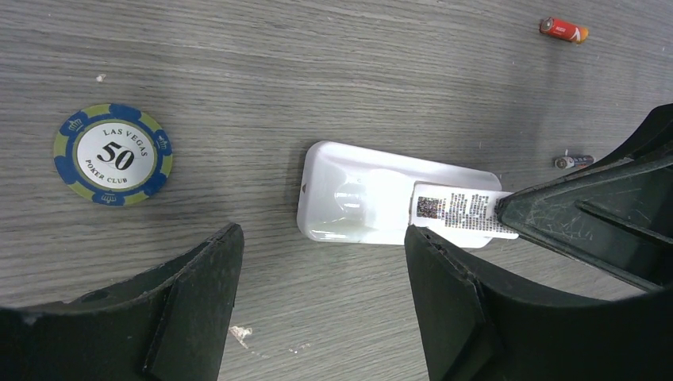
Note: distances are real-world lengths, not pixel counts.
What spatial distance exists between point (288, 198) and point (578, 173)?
0.154m

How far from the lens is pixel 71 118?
0.125 metres

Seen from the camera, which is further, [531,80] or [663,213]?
[531,80]

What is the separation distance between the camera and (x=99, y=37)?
0.129 m

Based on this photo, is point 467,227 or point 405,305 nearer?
point 467,227

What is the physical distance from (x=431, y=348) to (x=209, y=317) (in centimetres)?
7.6

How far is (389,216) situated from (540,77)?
0.567ft

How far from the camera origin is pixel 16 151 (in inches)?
4.79

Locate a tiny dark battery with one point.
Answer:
(573, 162)

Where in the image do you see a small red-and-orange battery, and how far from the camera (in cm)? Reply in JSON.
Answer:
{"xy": [564, 28], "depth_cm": 24.0}

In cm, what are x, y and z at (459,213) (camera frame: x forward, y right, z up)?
(17.7, 6.3, -1.2)

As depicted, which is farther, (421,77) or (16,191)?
(421,77)

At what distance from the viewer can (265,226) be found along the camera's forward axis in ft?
0.550

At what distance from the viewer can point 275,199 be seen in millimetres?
169

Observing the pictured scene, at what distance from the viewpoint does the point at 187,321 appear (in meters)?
0.089

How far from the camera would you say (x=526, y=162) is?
0.833 feet

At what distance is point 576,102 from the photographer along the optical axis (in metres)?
0.274

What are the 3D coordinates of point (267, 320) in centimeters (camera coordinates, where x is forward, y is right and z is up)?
(17.4, -3.5, -6.6)

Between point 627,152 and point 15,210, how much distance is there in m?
0.280
